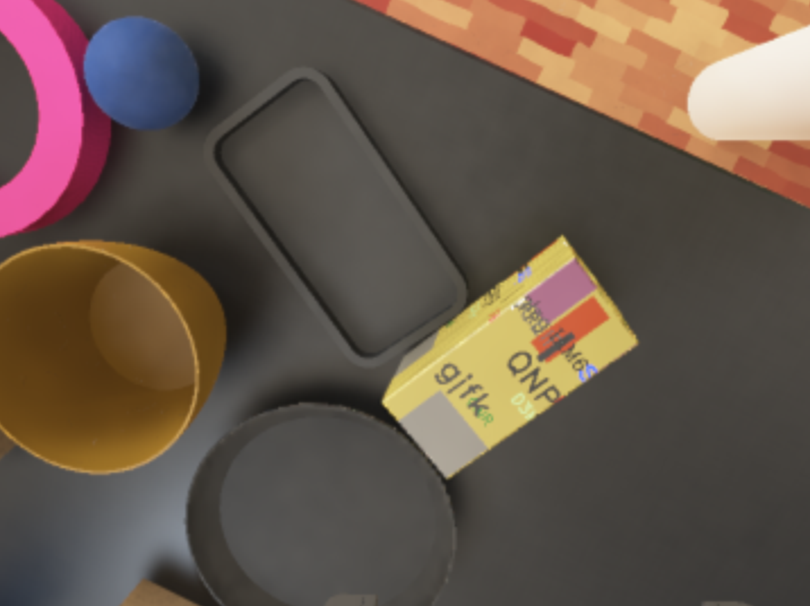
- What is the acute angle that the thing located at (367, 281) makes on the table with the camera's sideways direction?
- roughly 55 degrees
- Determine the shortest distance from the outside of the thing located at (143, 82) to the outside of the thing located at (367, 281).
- roughly 1.1 centimeters
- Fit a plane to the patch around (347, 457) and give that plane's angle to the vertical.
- roughly 90 degrees
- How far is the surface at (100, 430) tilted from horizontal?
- roughly 80 degrees
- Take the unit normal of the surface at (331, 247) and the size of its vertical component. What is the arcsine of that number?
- roughly 90 degrees
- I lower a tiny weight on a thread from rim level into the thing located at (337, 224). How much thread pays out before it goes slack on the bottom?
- roughly 0.9 centimeters
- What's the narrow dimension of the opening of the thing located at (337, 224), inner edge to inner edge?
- roughly 5.5 centimeters
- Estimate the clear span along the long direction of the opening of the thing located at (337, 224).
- roughly 11.3 centimeters
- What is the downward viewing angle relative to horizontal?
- roughly 76 degrees
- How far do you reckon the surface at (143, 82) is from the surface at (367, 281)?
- roughly 11.8 centimeters
